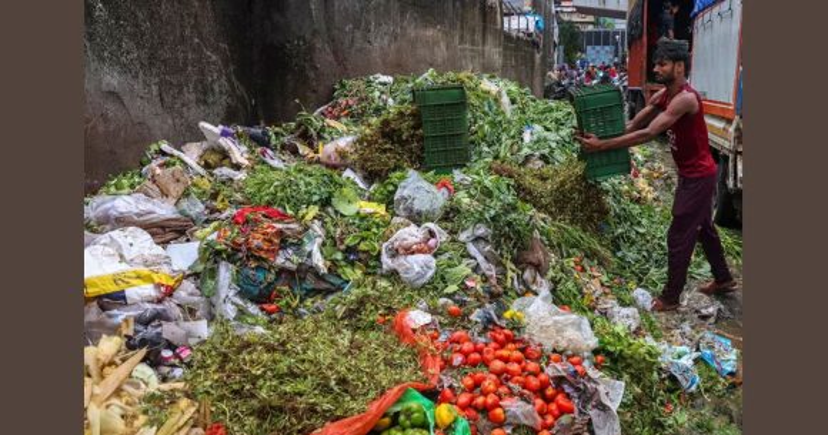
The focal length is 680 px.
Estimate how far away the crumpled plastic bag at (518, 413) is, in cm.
335.7
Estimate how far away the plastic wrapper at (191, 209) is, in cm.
545.7
